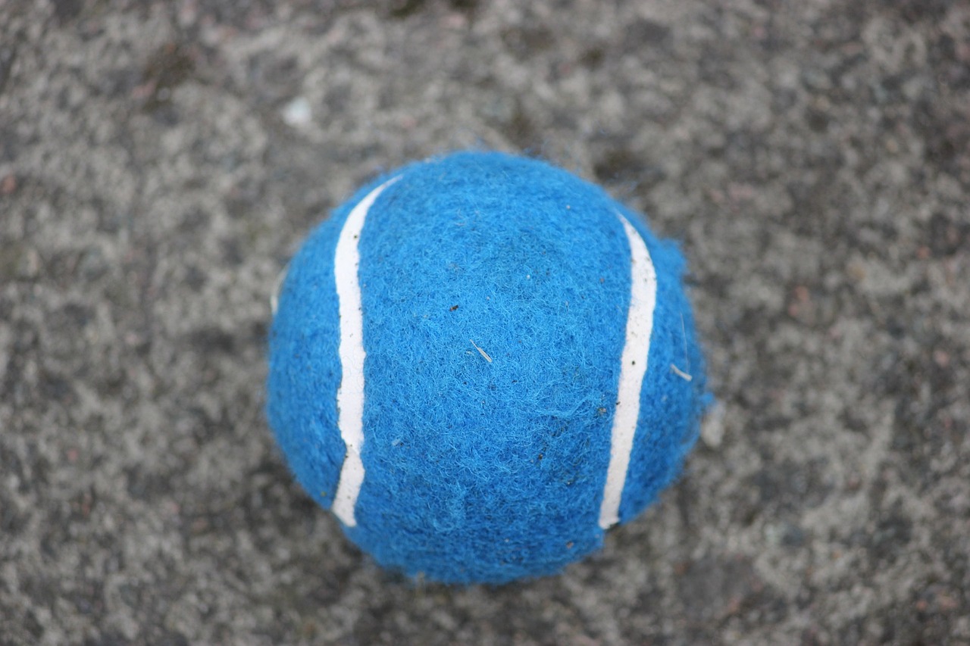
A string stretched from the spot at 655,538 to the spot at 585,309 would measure 8 cm.
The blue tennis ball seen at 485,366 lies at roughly 16 cm from the camera.
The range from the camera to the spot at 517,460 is 16 cm.
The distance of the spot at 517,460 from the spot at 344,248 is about 4 cm.
